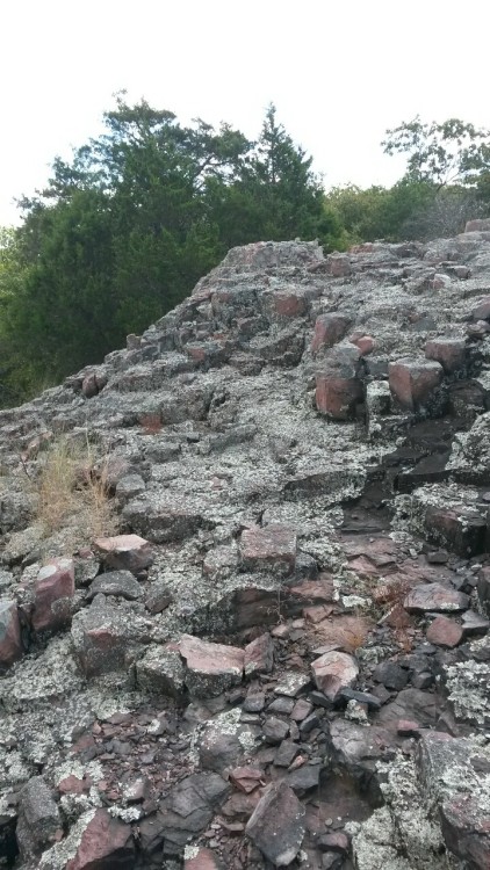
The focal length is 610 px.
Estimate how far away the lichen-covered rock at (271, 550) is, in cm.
268.2
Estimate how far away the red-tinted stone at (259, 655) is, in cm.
225.8
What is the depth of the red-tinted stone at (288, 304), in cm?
633.2
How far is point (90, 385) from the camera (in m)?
6.793
